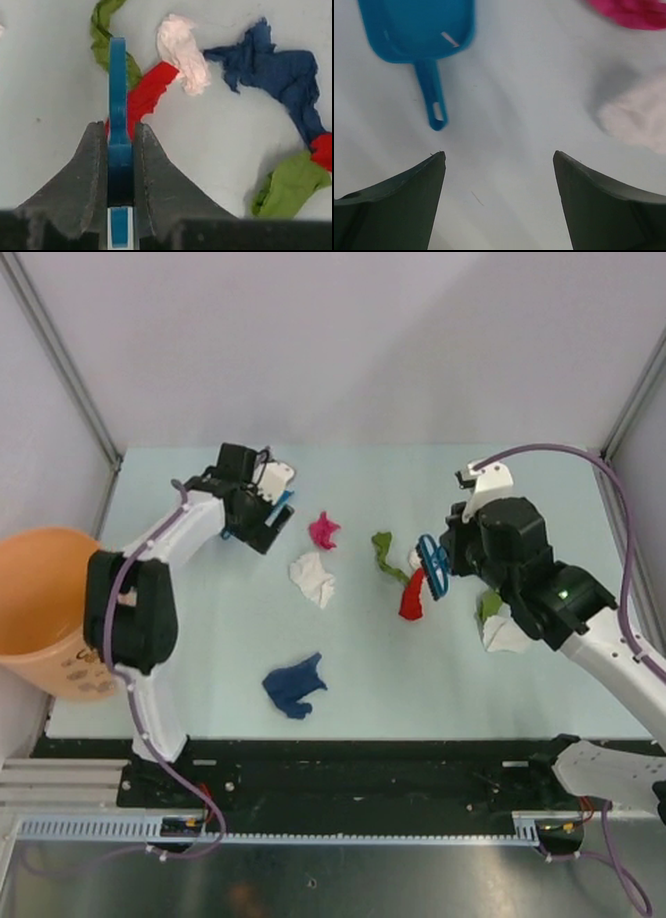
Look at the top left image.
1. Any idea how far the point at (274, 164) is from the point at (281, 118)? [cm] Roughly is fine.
about 4 centimetres
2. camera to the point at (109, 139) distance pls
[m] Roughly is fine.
about 0.12 metres
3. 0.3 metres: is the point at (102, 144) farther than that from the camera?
no
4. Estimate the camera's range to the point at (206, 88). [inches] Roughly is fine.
about 17 inches
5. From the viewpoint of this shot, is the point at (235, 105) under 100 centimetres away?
yes
